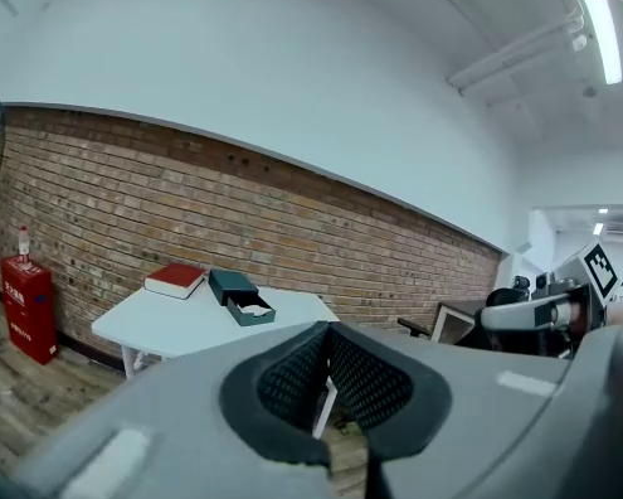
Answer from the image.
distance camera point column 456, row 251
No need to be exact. Close to 1518 millimeters.
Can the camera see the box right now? Yes.
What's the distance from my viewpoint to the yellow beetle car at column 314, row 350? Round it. No yellow beetle car in view, so I can't say.
